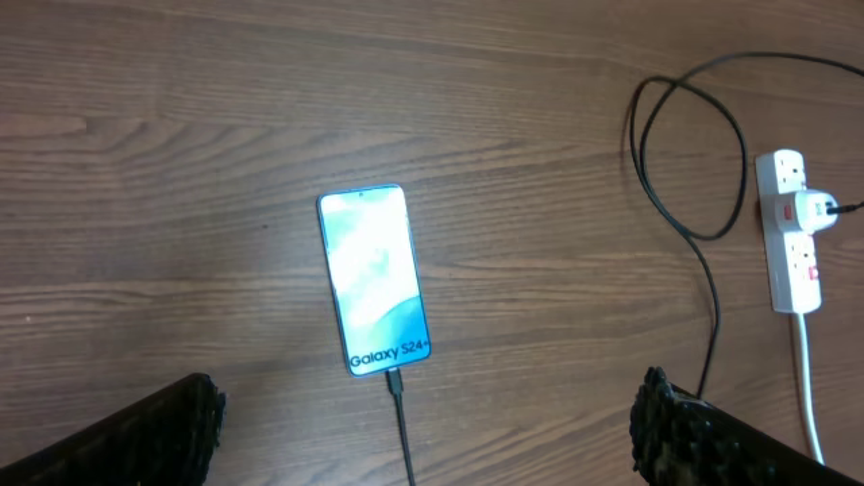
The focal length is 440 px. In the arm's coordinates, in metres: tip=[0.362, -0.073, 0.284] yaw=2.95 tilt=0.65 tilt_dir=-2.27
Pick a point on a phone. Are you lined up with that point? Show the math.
Phone: pixel (365, 213)
Where the gripper would land if lowered vertically: (309, 315)
Gap right in the picture ≈ 0.042 m
Gap up in the picture ≈ 0.088 m
Picture right, in the arm's axes = (cos(yaw), sin(yaw)) = (cos(2.95), sin(2.95)) = (-0.982, 0.190)
Picture up, in the arm's axes = (-sin(yaw), cos(yaw)) = (-0.190, -0.982)
Move = gap right × picture right + gap up × picture up = 0.042 × (-0.982, 0.190) + 0.088 × (-0.190, -0.982) = (-0.058, -0.078) m
Target = tip + move = (0.362, -0.073) + (-0.058, -0.078) = (0.304, -0.151) m
Distance to move = √((-0.058)² + (-0.078)²) = 0.097 m
Lined up (within 0.02 m)? 0.097 ≥ 0.02, so no
